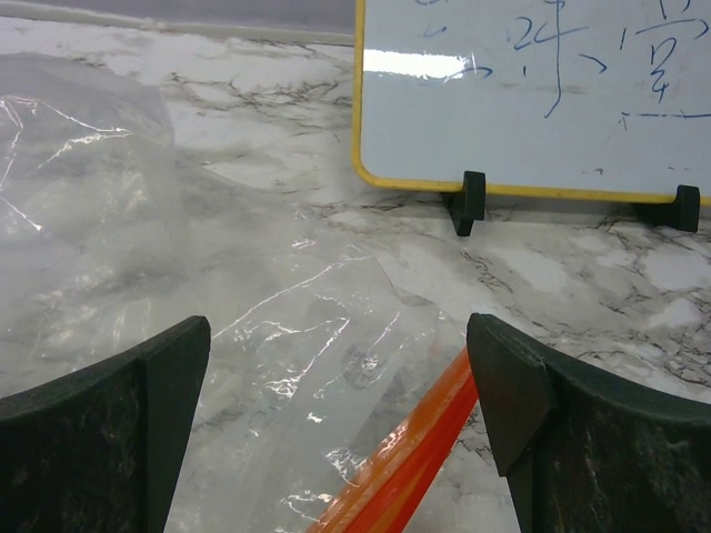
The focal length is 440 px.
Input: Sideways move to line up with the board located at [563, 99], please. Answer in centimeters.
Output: Right by 15.1cm
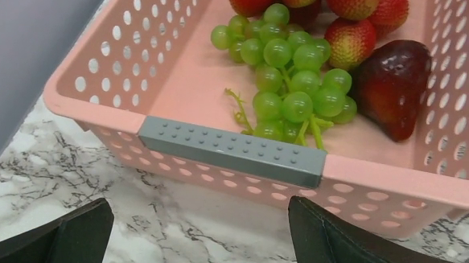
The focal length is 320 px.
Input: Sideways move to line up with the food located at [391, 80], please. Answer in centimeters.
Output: Right by 11.5cm
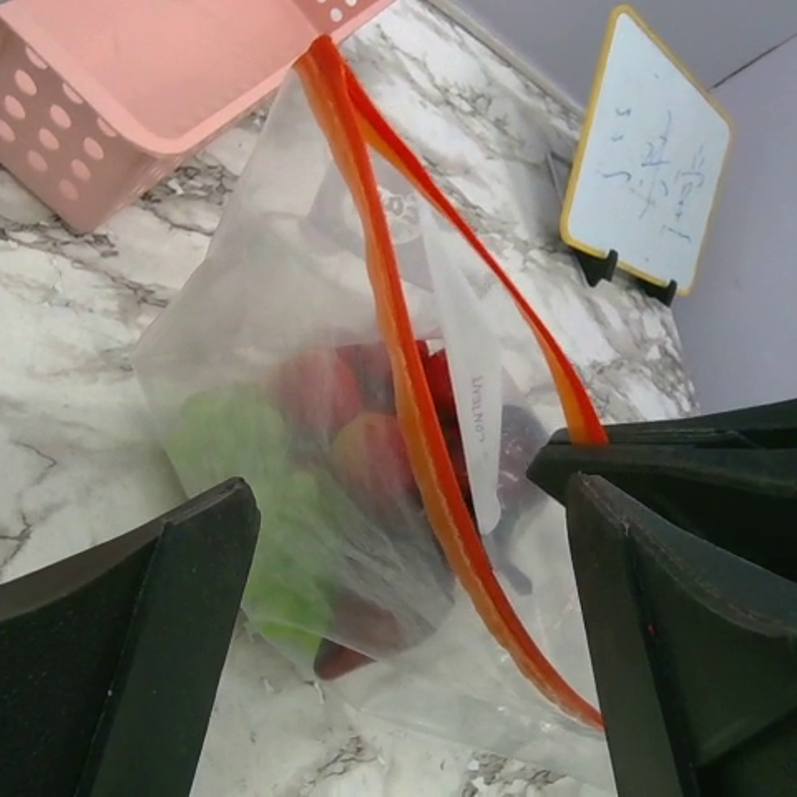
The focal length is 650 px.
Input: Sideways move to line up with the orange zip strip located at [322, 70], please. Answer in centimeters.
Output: Left by 1.6cm
